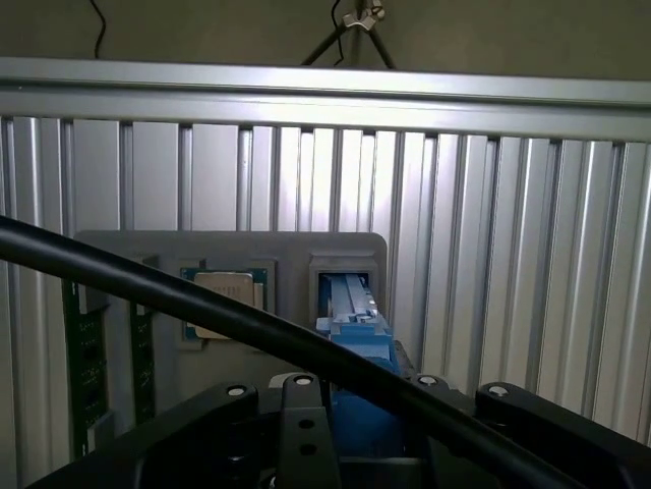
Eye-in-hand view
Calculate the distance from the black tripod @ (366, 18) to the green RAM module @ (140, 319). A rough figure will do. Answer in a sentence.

A string stretched from the black tripod @ (366, 18) to the green RAM module @ (140, 319) would measure 64 cm.

